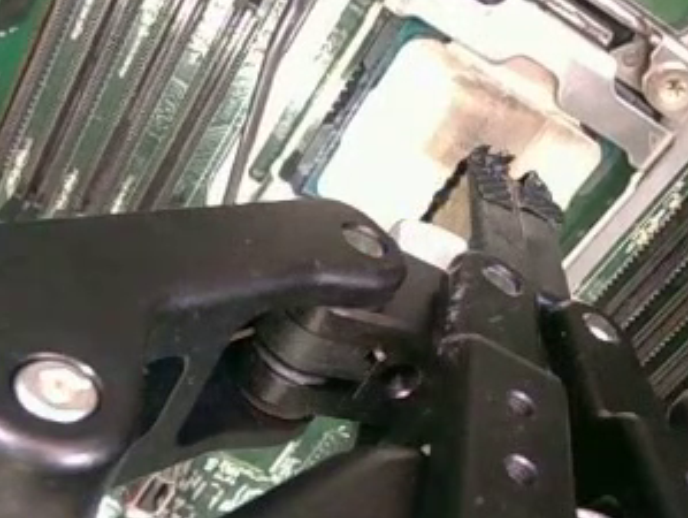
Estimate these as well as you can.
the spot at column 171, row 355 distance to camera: 92 mm
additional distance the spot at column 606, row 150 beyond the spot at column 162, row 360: 74 mm
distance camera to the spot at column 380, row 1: 158 mm
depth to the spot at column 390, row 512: 79 mm
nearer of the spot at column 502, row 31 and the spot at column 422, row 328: The spot at column 422, row 328
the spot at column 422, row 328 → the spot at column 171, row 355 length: 34 mm
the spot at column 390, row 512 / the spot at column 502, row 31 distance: 100 mm
